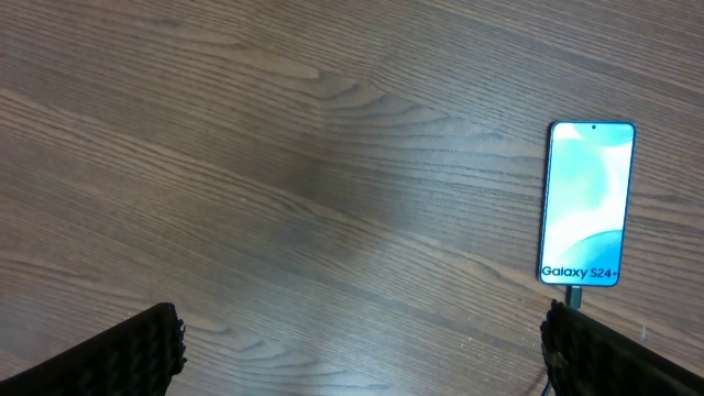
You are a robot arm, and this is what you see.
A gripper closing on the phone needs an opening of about 7.6 cm.
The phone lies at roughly 33.0 cm from the camera.
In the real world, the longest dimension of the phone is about 15.7 cm.
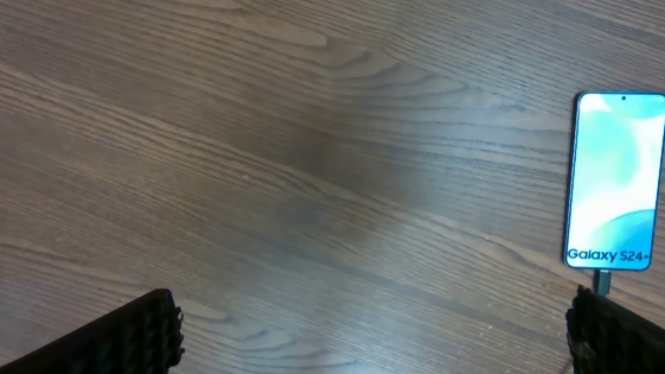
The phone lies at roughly 32.8 cm from the camera.
